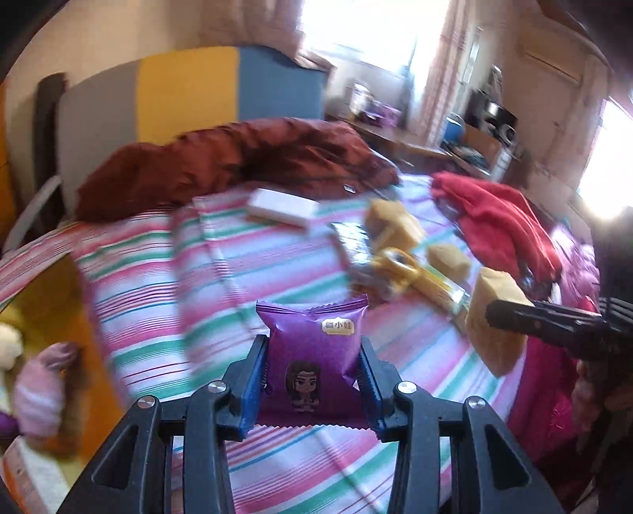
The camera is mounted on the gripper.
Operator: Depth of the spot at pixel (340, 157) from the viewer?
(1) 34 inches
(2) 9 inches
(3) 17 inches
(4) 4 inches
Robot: (3) 17 inches
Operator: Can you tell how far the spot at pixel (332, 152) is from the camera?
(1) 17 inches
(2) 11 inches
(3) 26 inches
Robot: (1) 17 inches
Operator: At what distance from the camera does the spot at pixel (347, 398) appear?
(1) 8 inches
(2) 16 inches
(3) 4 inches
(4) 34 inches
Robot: (3) 4 inches
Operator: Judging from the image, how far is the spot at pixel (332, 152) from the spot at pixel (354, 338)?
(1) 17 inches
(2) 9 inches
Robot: (1) 17 inches
